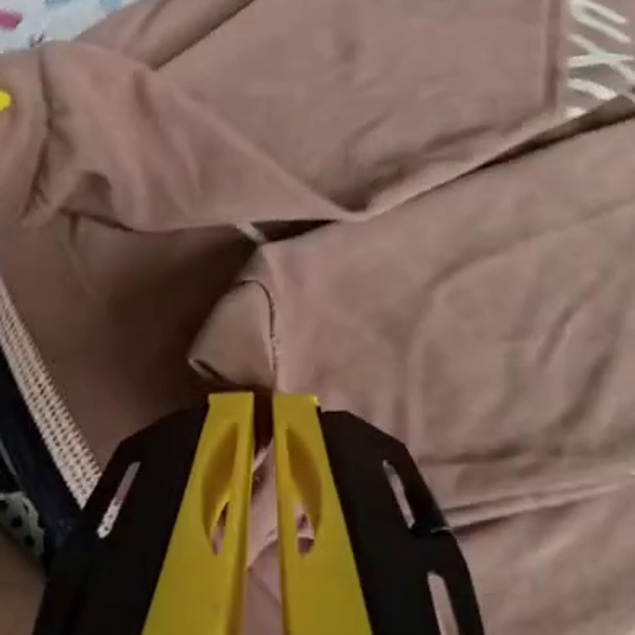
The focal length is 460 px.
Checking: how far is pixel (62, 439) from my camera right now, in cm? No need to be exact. ~34 cm.
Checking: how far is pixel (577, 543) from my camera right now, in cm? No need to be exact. ~27 cm.
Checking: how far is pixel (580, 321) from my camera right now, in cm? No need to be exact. ~30 cm.
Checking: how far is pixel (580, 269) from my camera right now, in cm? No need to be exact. ~31 cm.
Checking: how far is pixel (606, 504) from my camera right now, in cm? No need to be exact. ~28 cm.
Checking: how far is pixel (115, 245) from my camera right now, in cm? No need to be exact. ~34 cm.
